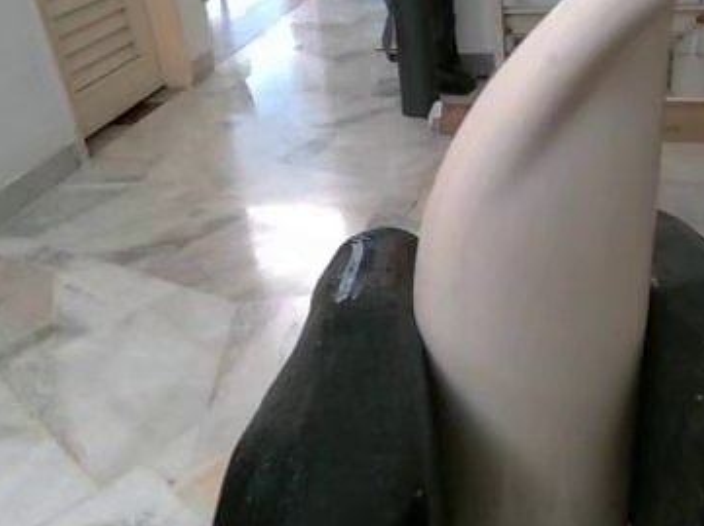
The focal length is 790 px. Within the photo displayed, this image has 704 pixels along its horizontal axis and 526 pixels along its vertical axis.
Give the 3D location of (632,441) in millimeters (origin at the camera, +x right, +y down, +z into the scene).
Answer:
(26, 16, 70)

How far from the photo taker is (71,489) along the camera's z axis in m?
1.24

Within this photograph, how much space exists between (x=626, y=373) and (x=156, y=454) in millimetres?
1299

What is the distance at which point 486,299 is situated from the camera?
6.2cm

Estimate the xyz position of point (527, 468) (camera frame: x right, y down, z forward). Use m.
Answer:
(0.016, 0.018, 0.069)

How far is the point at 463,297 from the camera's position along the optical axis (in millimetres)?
64

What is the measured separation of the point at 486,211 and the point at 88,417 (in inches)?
56.40

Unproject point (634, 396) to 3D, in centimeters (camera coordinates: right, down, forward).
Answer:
(2.5, 1.2, 6.7)

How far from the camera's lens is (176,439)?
1312mm

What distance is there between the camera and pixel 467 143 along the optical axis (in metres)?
0.06

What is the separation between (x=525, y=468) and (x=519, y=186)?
0.03m

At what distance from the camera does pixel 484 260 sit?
0.06m

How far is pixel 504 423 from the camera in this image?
0.07 meters

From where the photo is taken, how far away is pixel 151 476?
124.5 centimetres

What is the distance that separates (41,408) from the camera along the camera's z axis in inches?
56.33
